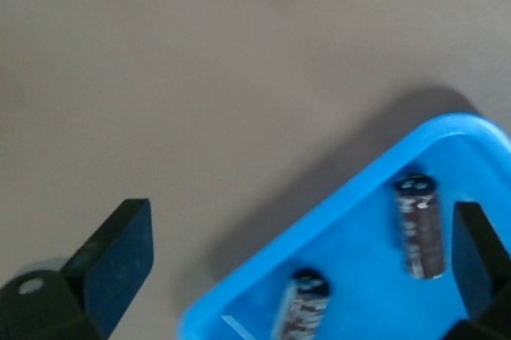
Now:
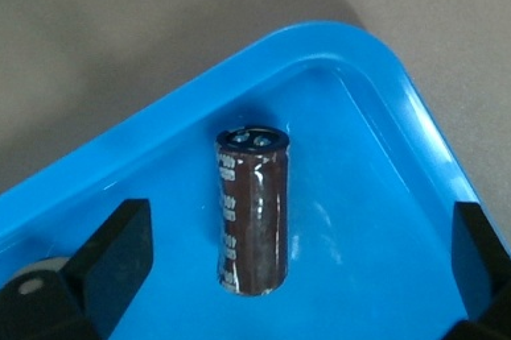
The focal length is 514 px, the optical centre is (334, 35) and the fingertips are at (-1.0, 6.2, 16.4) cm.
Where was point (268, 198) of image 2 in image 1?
[430, 221]
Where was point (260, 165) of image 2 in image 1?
[424, 202]
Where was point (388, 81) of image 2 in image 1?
[497, 145]
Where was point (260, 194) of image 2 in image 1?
[426, 219]
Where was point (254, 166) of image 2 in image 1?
[420, 203]
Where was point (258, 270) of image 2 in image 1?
[430, 264]
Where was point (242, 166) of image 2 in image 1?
[414, 203]
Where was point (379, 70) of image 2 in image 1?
[491, 140]
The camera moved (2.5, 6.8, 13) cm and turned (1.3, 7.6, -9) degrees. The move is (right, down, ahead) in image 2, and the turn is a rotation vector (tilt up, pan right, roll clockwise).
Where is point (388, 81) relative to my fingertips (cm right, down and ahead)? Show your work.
Match in image 1: (497, 145)
Lens distortion: small
Without the rotation = (497, 145) rotated by (-1.3, -7.6, 9) degrees = (406, 172)
Disparity in y = 172 - 81 = 91 px
Pixels from centre = 172 - 35 = 137 px
Depth = (focal length × move down - pixels from centre × move ahead) / disparity = (514 × 6.8 - 137 × 13) / 91 = (3495.2 - 1781) / 91 = 1714.2 / 91 = 18.8 cm
Right of the camera = (x - centre x) × depth / focal length = (388 - 334) × 18.8 / 514 = 2.0 cm
Down from the camera = (y - centre y) × depth / focal length = (81 - 35) × 18.8 / 514 = 1.7 cm
Offset = (right, down, depth) - fingertips = (2.0, 1.7, 18.8) - (-1.0, 6.2, 16.4) = (3.0, -4.5, 2.4) cm
Between the fingers? no
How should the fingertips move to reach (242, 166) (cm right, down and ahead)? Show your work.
Match in image 1: (414, 203)
Lens distortion: small
Without the rotation = (414, 203) rotated by (-1.3, -7.6, 9) degrees = (318, 220)
Disparity in x = 318 - 242 = 76 px
Pixels from centre = 318 - 334 = -16 px
Depth = (focal length × move right - pixels from centre × move ahead) / disparity = (514 × 2.5 - (-16) × 13) / 76 = (1285 - (-208)) / 76 = 1493 / 76 = 19.6 cm
Right of the camera = (x - centre x) × depth / focal length = (242 - 334) × 19.6 / 514 = -3.5 cm
Down from the camera = (y - centre y) × depth / focal length = (166 - 35) × 19.6 / 514 = 5.0 cm
Offset = (right, down, depth) - fingertips = (-3.5, 5.0, 19.6) - (-1.0, 6.2, 16.4) = (-2.5, -1.2, 3.2) cm
Between the fingers? no
